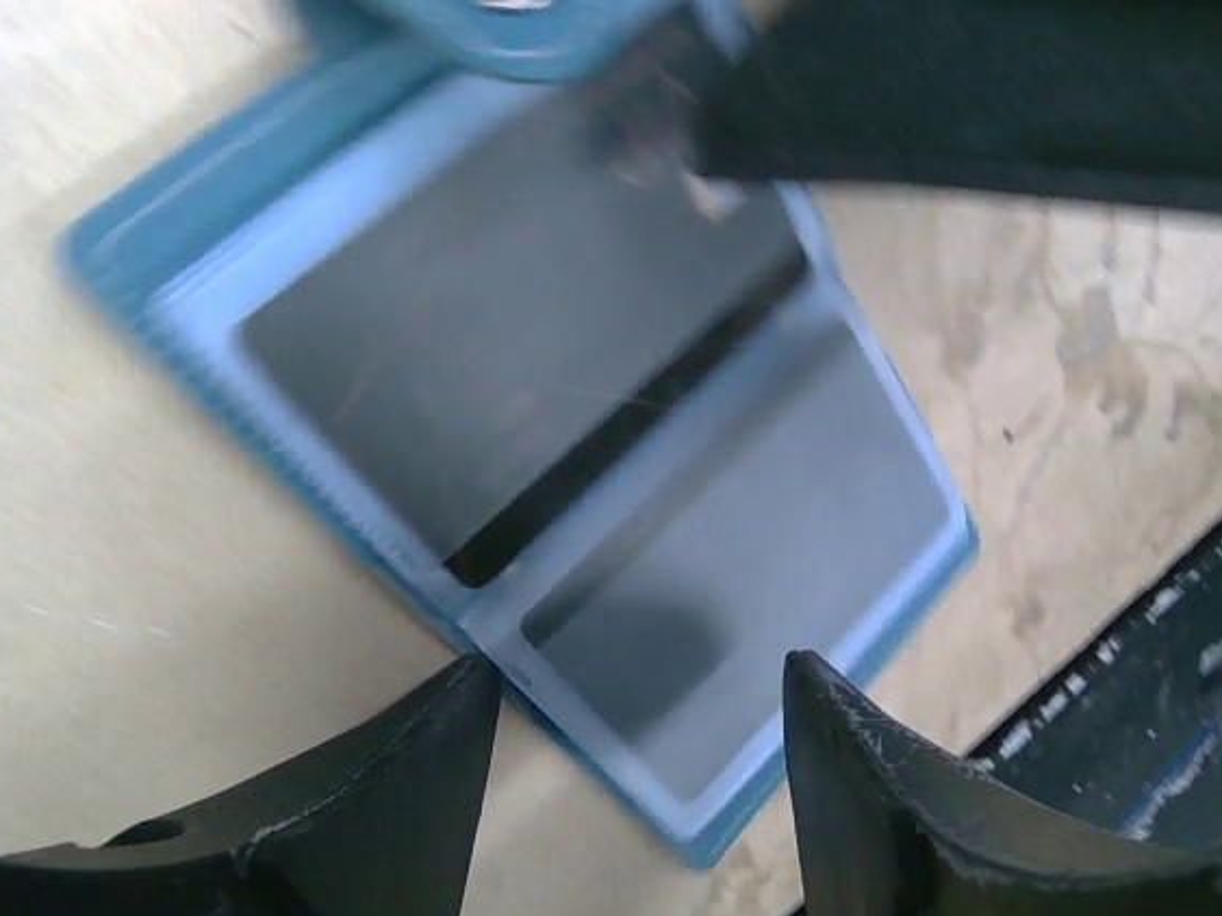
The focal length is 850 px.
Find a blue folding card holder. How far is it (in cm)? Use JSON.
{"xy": [578, 385], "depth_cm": 13.8}
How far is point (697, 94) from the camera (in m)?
0.135
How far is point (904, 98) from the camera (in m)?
0.100
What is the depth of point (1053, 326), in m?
0.210
